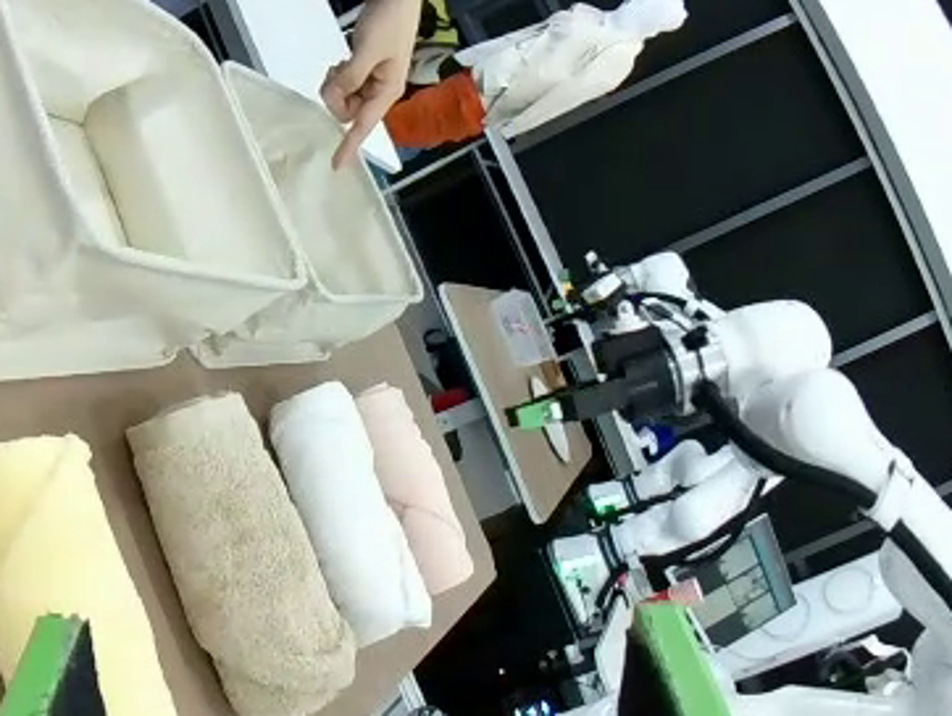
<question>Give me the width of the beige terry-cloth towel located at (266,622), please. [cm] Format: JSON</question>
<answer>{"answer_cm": 8.6}</answer>
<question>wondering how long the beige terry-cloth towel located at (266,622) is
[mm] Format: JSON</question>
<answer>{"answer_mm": 205}</answer>
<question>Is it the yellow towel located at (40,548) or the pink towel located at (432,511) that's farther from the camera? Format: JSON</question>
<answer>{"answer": "pink towel"}</answer>
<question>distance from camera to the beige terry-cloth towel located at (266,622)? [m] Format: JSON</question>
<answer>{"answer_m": 0.558}</answer>
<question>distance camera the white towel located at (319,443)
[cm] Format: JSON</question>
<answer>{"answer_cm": 77.6}</answer>
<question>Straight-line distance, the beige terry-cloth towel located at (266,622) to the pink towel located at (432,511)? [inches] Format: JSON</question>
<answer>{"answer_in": 16.4}</answer>
